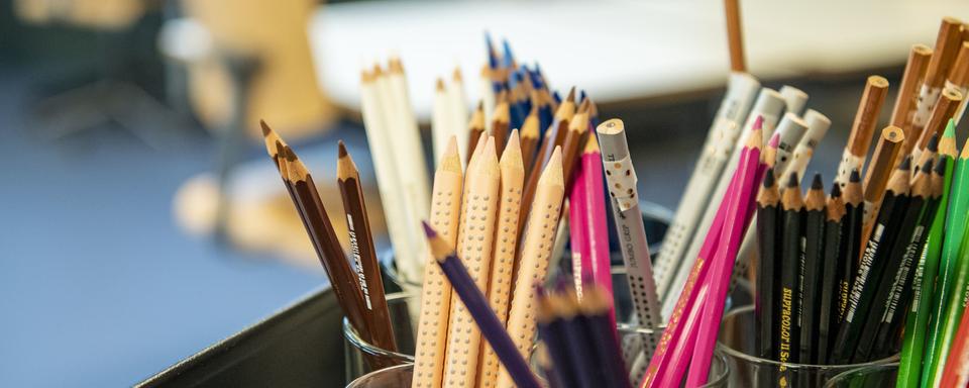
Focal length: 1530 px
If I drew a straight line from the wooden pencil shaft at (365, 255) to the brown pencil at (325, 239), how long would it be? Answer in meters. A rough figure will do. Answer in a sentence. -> In the real scene, the wooden pencil shaft at (365, 255) and the brown pencil at (325, 239) are separated by 0.02 m, point to point.
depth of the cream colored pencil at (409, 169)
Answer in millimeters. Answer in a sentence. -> Along the camera's viewing axis, the cream colored pencil at (409, 169) is 724 mm out.
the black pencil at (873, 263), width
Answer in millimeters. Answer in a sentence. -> Side to side, the width of the black pencil at (873, 263) is about 9 mm.
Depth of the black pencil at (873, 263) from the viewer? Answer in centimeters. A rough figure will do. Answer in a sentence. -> The black pencil at (873, 263) is at a depth of 59 cm.
